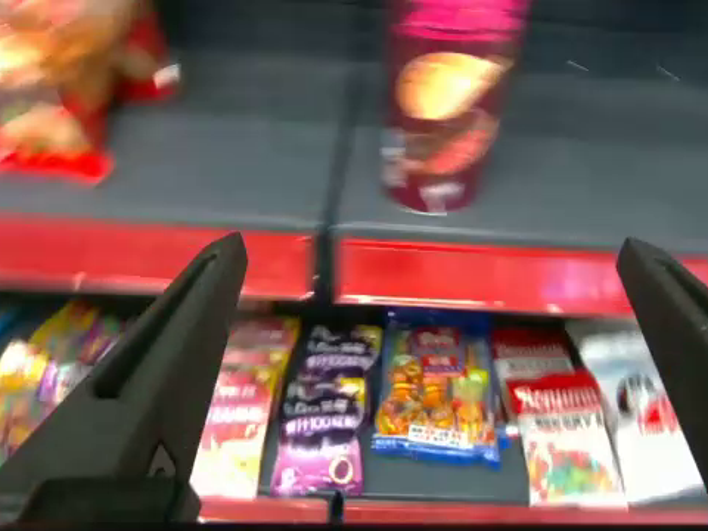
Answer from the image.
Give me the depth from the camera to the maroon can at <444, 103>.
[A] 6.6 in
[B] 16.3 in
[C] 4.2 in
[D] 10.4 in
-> D
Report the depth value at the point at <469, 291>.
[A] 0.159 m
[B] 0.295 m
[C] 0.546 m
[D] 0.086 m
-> B
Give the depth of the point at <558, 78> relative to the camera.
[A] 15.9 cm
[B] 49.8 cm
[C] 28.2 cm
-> B
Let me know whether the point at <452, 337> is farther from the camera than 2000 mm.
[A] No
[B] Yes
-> A
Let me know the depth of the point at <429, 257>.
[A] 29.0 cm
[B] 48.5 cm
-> A
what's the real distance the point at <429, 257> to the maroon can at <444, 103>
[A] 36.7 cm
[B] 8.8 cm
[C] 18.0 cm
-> B
